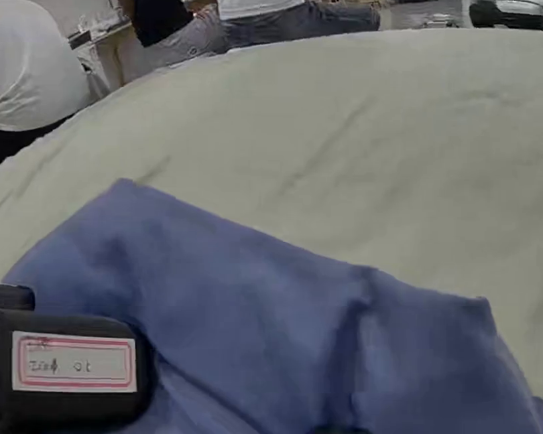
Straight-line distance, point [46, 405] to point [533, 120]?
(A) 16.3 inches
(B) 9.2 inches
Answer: A
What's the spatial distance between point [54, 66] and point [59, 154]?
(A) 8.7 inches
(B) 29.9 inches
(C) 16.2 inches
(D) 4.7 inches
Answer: B
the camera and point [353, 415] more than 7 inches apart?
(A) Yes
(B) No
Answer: B
